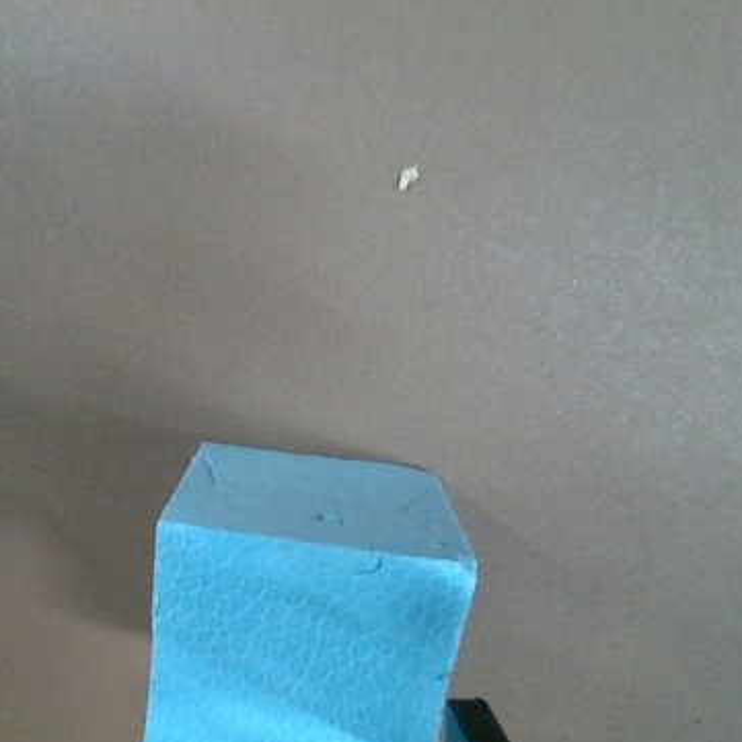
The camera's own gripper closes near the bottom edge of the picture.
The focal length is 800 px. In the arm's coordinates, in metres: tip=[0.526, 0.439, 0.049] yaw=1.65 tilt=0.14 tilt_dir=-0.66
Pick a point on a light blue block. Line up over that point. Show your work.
Light blue block: pixel (313, 576)
Going straight down, the gripper lands at: (213, 720)
Error right in the picture ≈ 0.021 m
Error up in the picture ≈ 0.035 m
Picture right, in the arm's axes = (cos(yaw), sin(yaw)) = (cos(1.65), sin(1.65)) = (-0.079, 0.997)
Picture up, in the arm's axes = (-sin(yaw), cos(yaw)) = (-0.997, -0.079)
Move = error right * picture right + error up * picture up = 0.021 * (-0.079, 0.997) + 0.035 * (-0.997, -0.079) = (-0.037, 0.018) m
Goal = tip + move = (0.526, 0.439) + (-0.037, 0.018) = (0.489, 0.457) m
Length of the move = sqrt((-0.037)^2 + 0.018^2) = 0.041 m
Lined up to begin with (within 0.02 m)? 0.041 >= 0.02, so no
